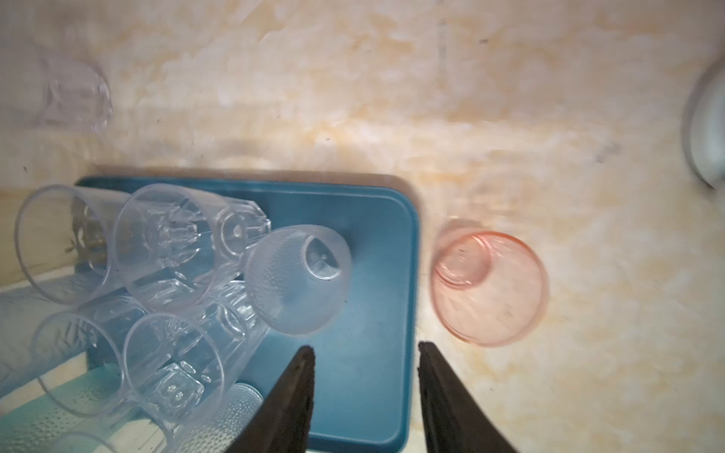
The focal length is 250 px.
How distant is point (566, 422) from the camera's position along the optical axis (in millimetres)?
249

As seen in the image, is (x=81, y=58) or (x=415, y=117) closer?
(x=415, y=117)

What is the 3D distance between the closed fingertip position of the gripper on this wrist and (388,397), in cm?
21.1

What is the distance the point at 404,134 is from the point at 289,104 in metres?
0.115

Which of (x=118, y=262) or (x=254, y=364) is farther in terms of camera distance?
(x=254, y=364)

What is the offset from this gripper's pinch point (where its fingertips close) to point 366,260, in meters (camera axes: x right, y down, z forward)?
(0.002, -0.016, 0.157)

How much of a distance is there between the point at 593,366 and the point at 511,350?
75mm

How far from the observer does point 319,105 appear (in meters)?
0.245

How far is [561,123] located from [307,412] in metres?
0.273

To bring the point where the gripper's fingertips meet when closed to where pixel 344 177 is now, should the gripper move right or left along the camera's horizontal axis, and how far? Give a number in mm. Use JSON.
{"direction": "left", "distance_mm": 20}

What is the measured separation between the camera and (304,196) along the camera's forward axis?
0.252m

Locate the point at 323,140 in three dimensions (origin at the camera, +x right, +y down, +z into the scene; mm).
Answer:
(-40, -76, 248)

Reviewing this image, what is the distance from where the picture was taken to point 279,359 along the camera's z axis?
0.277 m

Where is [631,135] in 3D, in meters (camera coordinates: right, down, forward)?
(0.227, -0.070, 0.216)

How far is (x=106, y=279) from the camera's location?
18.7 centimetres

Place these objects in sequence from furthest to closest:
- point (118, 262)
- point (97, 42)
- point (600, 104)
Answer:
point (97, 42) > point (600, 104) > point (118, 262)

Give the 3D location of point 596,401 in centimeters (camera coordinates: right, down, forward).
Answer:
(22.2, 16.0, 24.3)

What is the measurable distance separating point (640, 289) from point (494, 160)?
0.555 ft

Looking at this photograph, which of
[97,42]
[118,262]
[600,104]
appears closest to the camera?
[118,262]

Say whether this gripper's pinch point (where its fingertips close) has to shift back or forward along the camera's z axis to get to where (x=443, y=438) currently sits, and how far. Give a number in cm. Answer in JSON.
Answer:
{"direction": "back", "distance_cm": 2.0}

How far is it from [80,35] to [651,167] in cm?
56.4

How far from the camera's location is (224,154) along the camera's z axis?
0.262 meters

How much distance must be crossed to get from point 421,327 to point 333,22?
286 mm

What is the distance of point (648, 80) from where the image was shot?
210 mm

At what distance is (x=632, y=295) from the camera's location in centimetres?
22.9

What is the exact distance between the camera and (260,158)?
0.847 ft

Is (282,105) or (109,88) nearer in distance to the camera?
(282,105)
